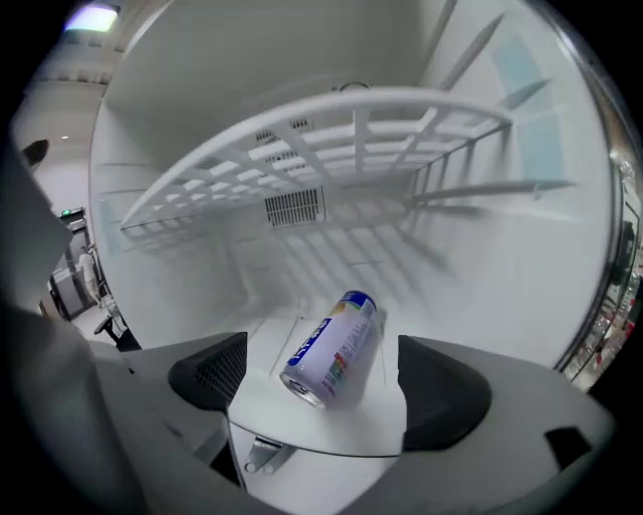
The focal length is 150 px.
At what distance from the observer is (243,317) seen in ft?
0.87

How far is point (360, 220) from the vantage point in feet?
0.72

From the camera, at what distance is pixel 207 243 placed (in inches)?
10.07

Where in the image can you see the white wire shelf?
(332, 131)

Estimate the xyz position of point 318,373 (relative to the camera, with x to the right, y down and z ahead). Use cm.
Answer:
(-0.3, 9.9, 11.4)

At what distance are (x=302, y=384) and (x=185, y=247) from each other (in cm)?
27.3

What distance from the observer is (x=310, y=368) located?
116mm

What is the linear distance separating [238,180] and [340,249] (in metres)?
0.17

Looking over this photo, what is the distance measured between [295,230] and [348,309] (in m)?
0.15

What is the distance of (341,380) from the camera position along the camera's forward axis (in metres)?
0.12

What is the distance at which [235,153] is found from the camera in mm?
75

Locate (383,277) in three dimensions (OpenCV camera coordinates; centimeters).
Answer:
(9.8, 2.8, 23.3)

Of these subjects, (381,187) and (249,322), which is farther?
(249,322)

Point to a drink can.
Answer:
[332, 350]

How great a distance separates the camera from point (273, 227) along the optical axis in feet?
0.82

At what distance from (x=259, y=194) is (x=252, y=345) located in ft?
0.73

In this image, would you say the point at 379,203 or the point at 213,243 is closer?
the point at 379,203

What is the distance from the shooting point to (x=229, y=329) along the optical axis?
23.0 centimetres
